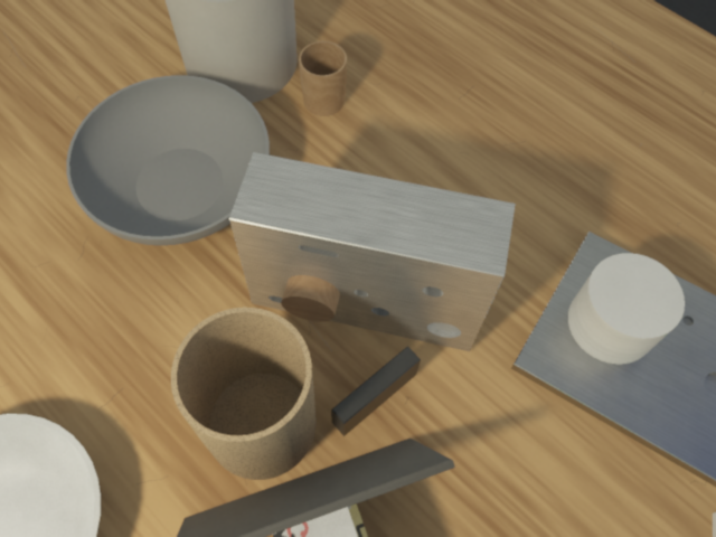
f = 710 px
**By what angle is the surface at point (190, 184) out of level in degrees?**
0

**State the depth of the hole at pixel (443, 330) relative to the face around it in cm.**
0.4

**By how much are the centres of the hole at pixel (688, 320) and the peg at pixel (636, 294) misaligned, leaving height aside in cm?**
4.7

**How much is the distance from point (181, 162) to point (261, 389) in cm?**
17.5

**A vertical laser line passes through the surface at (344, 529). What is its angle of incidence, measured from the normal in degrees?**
0

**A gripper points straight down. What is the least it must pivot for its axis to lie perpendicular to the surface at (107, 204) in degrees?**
37

